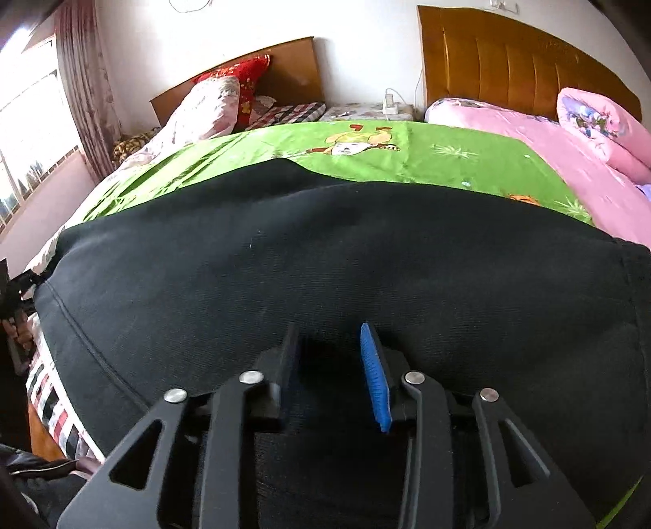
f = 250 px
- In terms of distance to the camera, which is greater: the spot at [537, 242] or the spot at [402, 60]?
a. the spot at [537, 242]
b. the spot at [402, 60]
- b
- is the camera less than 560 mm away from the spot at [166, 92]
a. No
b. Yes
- a
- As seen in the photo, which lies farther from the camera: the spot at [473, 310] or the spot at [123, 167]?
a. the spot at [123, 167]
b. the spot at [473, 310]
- a
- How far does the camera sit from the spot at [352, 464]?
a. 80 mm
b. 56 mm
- a
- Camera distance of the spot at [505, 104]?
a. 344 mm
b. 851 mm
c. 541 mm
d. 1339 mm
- b
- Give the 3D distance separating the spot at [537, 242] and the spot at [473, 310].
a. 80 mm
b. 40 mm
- a
